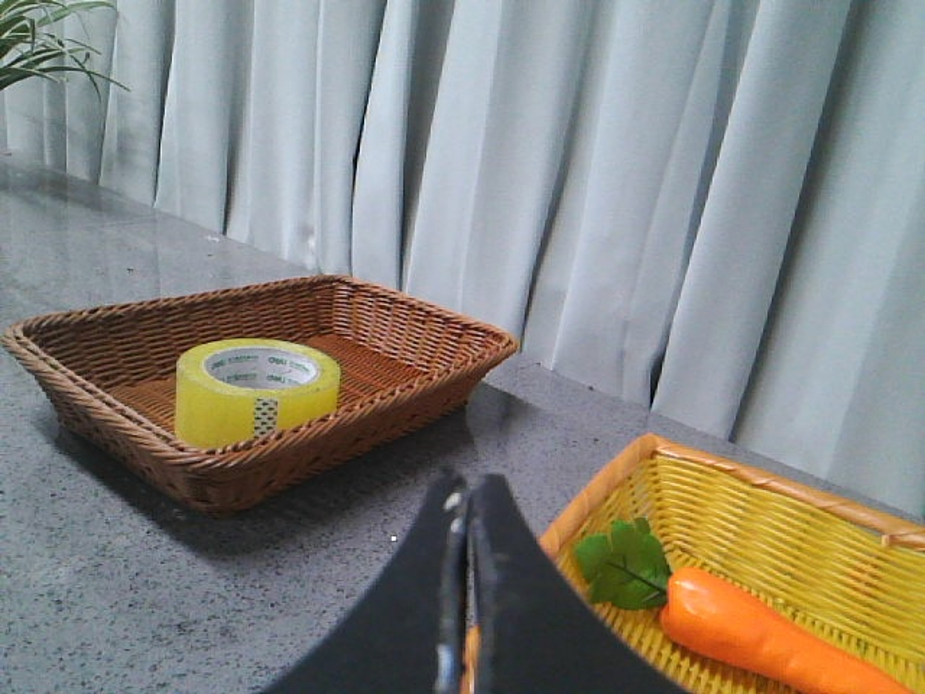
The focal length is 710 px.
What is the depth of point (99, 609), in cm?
35.4
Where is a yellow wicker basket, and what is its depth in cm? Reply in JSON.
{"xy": [840, 564], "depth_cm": 42.6}
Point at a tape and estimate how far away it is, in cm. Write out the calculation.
Location: (242, 389)
Edges: (177, 393), (337, 393)
Size in the image = 337 - 177 = 160 px
Real size ≈ 10.4 cm
Distance from the camera = focal length · real size / size in the image = 710 · 10.4 / 160 = 46.1 cm
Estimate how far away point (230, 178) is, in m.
1.075
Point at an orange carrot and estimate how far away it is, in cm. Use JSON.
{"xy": [711, 615], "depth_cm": 36.4}
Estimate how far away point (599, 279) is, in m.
0.690
